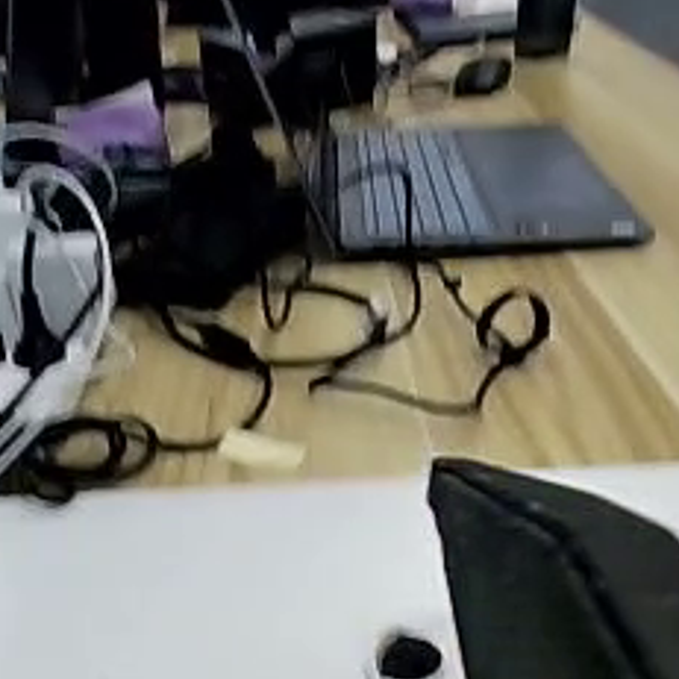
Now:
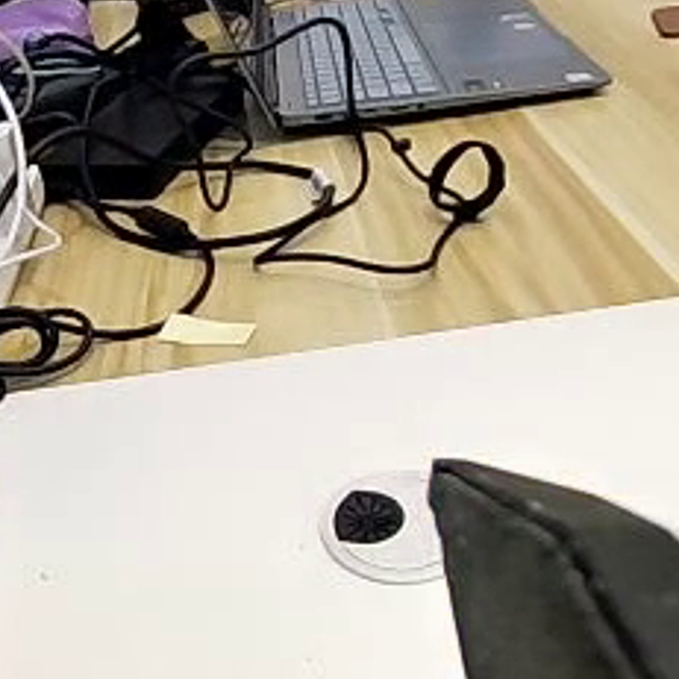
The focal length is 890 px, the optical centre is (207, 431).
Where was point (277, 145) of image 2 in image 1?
[335, 270]
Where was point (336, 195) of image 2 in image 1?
[389, 325]
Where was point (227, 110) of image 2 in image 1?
[290, 230]
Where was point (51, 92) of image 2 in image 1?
[130, 201]
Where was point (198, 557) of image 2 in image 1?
[247, 675]
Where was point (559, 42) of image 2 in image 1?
[606, 190]
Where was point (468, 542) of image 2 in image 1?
on the gripper
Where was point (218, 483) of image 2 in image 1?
[268, 604]
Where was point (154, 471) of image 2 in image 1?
[209, 586]
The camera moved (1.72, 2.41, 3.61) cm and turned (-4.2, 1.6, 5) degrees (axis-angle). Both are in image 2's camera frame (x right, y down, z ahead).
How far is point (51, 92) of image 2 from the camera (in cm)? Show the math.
Match in image 1: (130, 201)
Lens distortion: small
With the camera's turn undone = (130, 201) rotated by (4.2, -1.6, -5) degrees = (80, 138)
Parallax in y = 138 - 92 = 46 px
Pixels from centre = 138 - 431 = -293 px
Depth = (focal length · move down - pixels from centre · move ahead) / parallax = (890 · 2.41 - (-293) · 3.61) / 46 = (2144.9 - (-1057.73)) / 46 = 3202.63 / 46 = 69.6 cm
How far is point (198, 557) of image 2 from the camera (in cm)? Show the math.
Match in image 1: (247, 675)
Lens distortion: small
With the camera's turn undone = (247, 675) rotated by (4.2, -1.6, -5) degrees = (240, 603)
Parallax in y = 603 - 557 = 46 px
Pixels from centre = 603 - 431 = 172 px
Depth = (focal length · move down - pixels from centre · move ahead) / parallax = (890 · 2.41 - 172 · 3.61) / 46 = (2144.9 - 620.92) / 46 = 1523.98 / 46 = 33.1 cm
